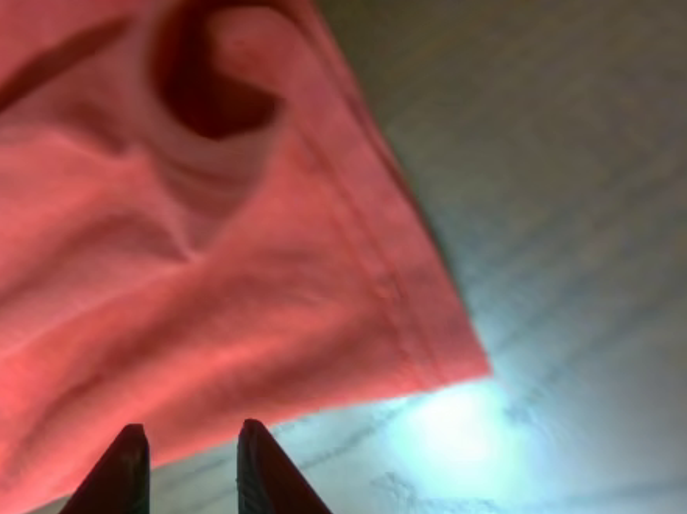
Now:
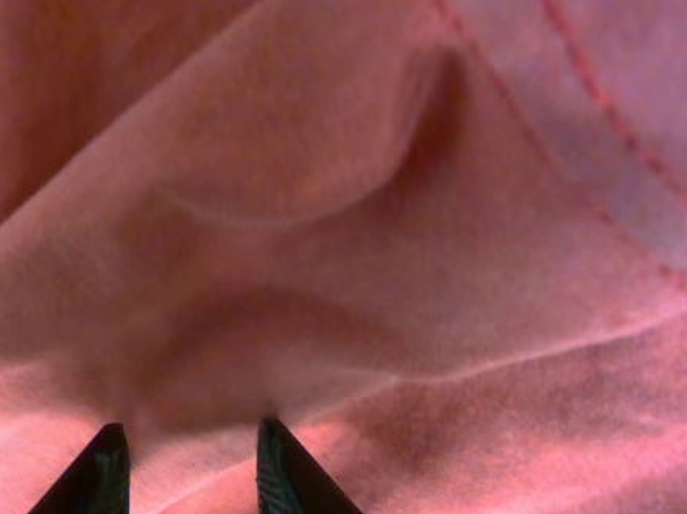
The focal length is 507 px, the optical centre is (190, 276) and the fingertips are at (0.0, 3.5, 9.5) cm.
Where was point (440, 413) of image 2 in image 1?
[219, 285]
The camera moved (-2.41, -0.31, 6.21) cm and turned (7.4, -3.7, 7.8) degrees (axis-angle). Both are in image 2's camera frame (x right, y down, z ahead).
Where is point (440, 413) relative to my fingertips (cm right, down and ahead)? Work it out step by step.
Match in image 1: (219, 285)
Lens distortion: small
With the camera's turn undone = (219, 285) rotated by (-7.4, 3.7, -7.8) degrees = (258, 345)
Parallax in x = 258 - 440 = -182 px
Pixels from centre = 258 - 190 = 68 px
Depth = (focal length × move right - pixels from centre × move ahead) / parallax = (507 × (-2.41) - 68 × 6.21) / (-182) = (-1221.87 - 422.28) / (-182) = -1644.15 / (-182) = 9.0 cm
Right of the camera = (x - centre x) × depth / focal length = (440 - 190) × 9.0 / 507 = 4.4 cm
Down from the camera = (y - centre y) × depth / focal length = (413 - 276) × 9.0 / 507 = 2.4 cm
From the fingertips = (right, down, depth) - fingertips = (4.4, 2.4, 9.0) - (0.0, 3.5, 9.5) = (4.4, -1.1, -0.5) cm
Is that point where the fingertips would close? maybe
